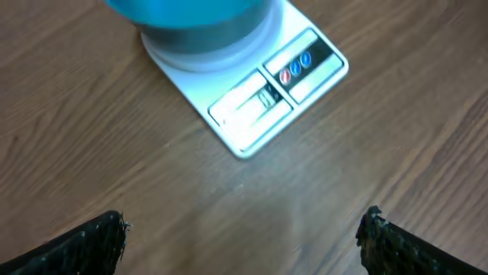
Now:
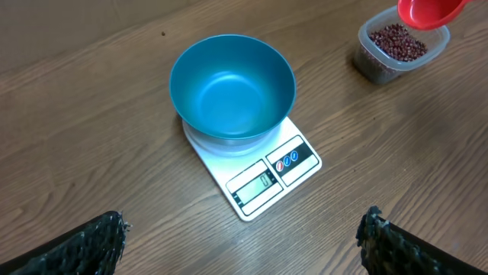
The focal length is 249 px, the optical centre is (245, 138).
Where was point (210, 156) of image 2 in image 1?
[183, 76]
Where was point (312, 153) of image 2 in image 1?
[332, 52]
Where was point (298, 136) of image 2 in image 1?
[310, 29]
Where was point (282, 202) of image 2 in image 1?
[293, 127]
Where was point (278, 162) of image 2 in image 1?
[283, 71]
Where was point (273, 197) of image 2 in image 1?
[279, 121]
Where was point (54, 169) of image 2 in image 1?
out of view
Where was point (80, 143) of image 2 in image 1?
[18, 85]
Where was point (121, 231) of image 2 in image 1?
on the gripper
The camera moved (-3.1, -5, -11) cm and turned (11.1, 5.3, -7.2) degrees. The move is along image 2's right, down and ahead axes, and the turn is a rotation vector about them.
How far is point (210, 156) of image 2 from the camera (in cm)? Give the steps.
In image 1: (183, 76)
Lens distortion: small
Corrected for the turn = (183, 76) rotated by (-11.1, -5.3, 7.2) degrees = (166, 116)
Disparity in x = 166 − 210 = -44 px
Pixels from centre = 166 − 245 = -79 px
Depth = (focal length × move right − pixels from centre × move ahead) ÷ disparity = (249 × (-3.1) − (-79) × (-11)) ÷ (-44) = (-771.9 − 869) ÷ (-44) = -1640.9 ÷ (-44) = 37.3 cm
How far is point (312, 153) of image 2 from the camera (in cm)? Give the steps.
In image 1: (332, 52)
Lens distortion: small
Corrected for the turn = (332, 52) rotated by (-11.1, -5.3, 7.2) degrees = (310, 114)
Disparity in y = 114 − 153 = -39 px
Pixels from centre = 114 − 138 = -24 px
Depth = (focal length × move down − pixels from centre × move ahead) ÷ disparity = (249 × (-5) − (-24) × (-11)) ÷ (-39) = (-1245 − 264) ÷ (-39) = -1509 ÷ (-39) = 38.7 cm
